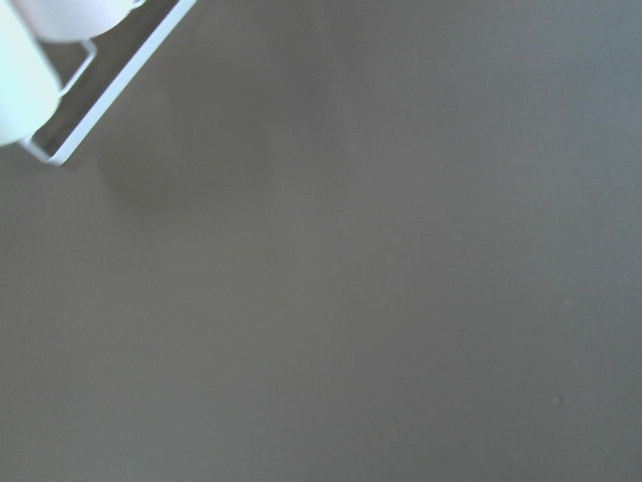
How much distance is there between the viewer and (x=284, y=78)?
0.31 m

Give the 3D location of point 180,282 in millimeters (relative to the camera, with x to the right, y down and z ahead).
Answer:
(-96, 26, 317)

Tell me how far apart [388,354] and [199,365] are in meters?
0.13

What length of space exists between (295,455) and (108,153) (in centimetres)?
23.8

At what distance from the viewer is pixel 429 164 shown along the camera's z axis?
0.32 meters

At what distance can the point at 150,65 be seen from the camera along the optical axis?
318 millimetres

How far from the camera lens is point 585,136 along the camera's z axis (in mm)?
326

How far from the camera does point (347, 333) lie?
316 millimetres

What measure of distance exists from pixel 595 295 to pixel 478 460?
0.14m

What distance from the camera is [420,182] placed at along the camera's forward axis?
31.7cm

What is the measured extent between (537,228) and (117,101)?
0.30 m

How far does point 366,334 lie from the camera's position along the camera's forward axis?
0.32 metres

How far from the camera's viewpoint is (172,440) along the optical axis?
0.31m

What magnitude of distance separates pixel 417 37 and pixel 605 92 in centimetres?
13.4

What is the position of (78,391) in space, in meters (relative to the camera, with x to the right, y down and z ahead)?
(-0.162, 0.098, 0.311)

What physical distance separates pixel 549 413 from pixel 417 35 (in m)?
0.27

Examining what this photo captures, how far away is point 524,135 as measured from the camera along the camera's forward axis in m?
0.33

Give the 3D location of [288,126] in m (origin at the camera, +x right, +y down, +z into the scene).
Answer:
(-0.023, -0.081, 0.319)
